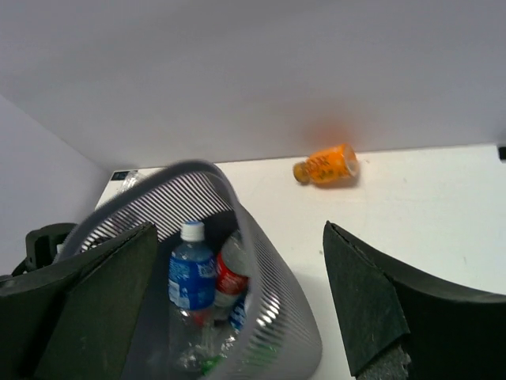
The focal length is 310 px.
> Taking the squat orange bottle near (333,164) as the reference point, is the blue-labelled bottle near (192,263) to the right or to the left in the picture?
left
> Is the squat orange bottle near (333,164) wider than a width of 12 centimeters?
No
